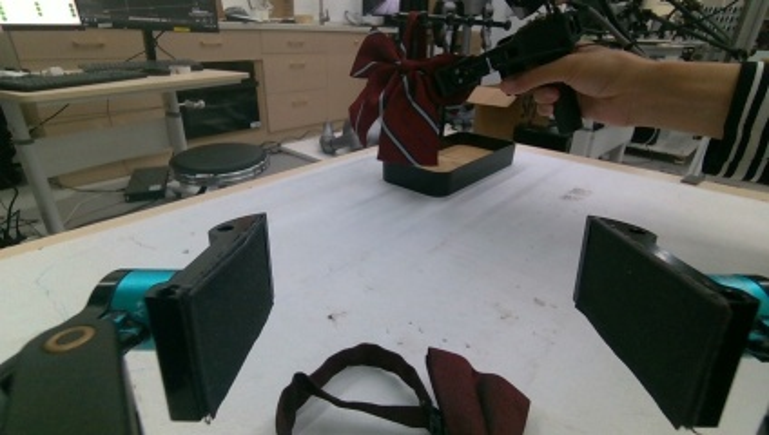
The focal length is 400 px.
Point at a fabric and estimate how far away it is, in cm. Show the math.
Location: (399, 100)
Endpoints: (353, 65), (440, 107)
Apparent size = √((440 - 353)² + (107 - 65)²) = 97 px
Real size ≈ 10.8 cm
Depth = focal length · real size / apparent size = 400 · 10.8 / 97 = 44.5 cm
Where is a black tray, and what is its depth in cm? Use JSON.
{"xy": [434, 183], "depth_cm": 44.6}
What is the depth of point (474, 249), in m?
0.346
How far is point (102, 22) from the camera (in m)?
1.485
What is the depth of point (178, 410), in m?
0.073
